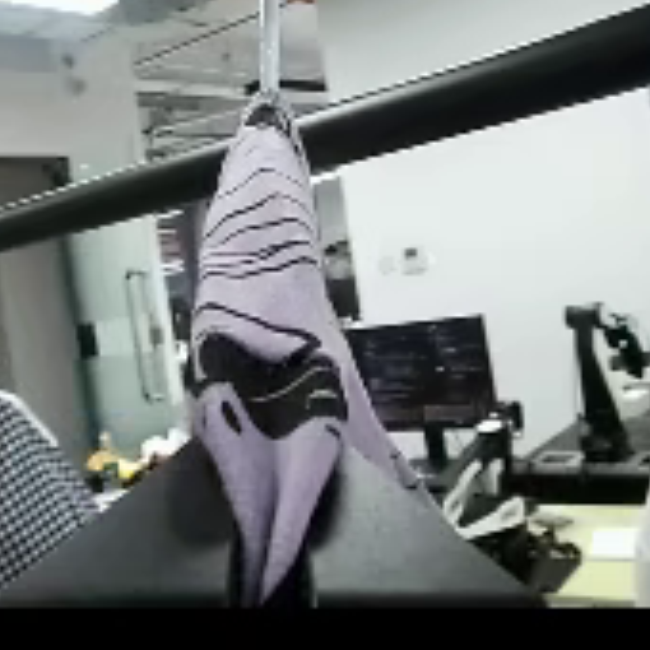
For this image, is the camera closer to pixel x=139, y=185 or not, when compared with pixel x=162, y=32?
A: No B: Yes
B
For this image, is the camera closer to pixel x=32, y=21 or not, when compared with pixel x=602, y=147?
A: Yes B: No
B
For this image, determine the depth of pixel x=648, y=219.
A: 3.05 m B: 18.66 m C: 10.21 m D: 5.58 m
A
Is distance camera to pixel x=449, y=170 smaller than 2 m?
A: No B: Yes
A
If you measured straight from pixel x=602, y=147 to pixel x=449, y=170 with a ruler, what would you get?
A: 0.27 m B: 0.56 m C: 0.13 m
B
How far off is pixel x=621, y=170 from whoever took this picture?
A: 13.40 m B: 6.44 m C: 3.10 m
C
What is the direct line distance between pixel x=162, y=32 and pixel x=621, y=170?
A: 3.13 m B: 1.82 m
A
